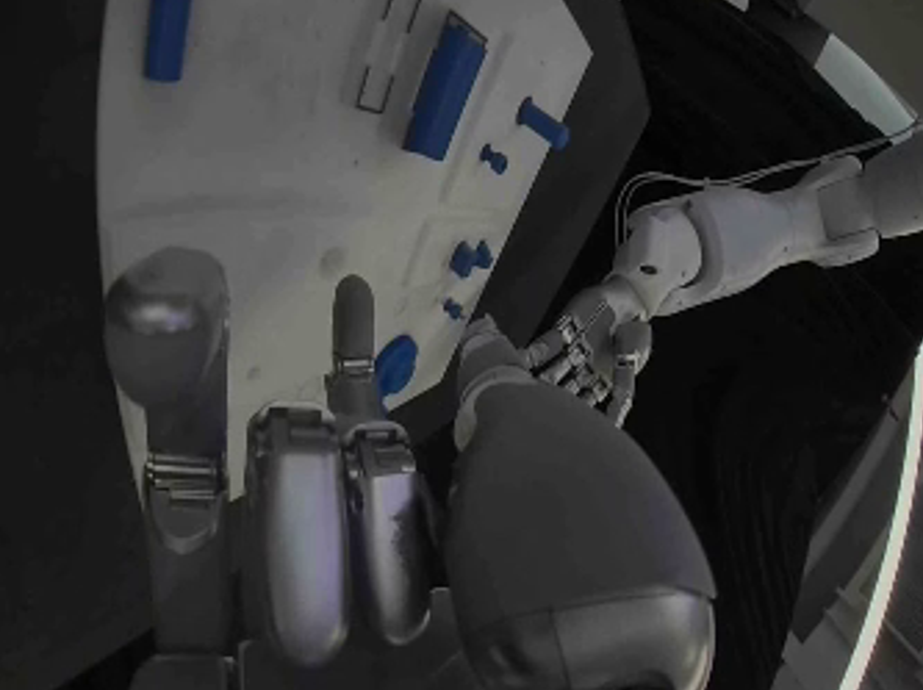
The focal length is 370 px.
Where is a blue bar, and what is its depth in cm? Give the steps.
Position in the image: (444, 90)
Endpoints: (422, 153), (468, 28)
Apparent size = √((468 - 422)² + (153 - 28)²) = 133 px
Real size ≈ 6.2 cm
Distance = focal length × real size / apparent size = 370 × 6.2 / 133 = 17.2 cm
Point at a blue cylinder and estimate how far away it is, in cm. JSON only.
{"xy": [528, 115], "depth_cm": 27.2}
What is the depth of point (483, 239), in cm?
37.1
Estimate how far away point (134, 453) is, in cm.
18.3
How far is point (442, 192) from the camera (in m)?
0.277
